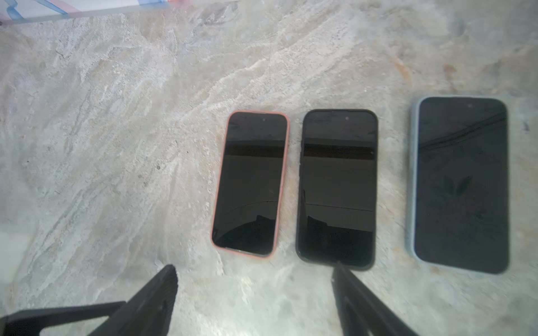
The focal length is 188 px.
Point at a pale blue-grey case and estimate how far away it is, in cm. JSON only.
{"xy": [413, 174], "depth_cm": 17.8}
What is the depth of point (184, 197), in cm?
23.5
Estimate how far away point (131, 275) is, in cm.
23.3
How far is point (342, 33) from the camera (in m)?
0.22
